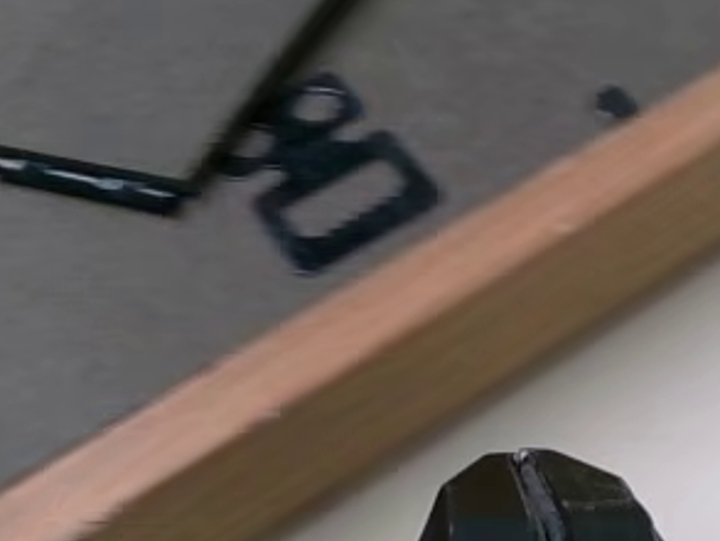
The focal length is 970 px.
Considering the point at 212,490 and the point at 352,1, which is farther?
the point at 352,1

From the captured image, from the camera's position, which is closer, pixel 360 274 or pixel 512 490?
pixel 512 490

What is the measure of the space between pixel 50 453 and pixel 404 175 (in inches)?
1.98

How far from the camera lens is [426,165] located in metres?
0.117

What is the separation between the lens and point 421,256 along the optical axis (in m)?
0.108

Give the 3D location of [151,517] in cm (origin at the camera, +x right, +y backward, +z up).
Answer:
(-2.1, -9.9, -2.5)

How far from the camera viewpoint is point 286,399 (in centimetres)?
10.0

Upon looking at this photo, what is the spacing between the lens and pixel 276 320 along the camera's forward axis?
10.6 centimetres

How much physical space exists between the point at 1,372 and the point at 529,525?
6.4 cm

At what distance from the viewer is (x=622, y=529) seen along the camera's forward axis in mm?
71

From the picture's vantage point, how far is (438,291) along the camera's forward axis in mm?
104

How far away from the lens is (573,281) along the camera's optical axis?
0.113 m

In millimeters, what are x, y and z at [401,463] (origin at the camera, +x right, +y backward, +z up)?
(5, -117, -24)

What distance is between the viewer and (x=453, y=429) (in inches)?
4.68

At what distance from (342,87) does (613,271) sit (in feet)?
0.136

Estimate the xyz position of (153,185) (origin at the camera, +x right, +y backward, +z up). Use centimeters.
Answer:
(-2.5, -12.1, 1.0)

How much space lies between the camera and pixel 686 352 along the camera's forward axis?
11.9 cm
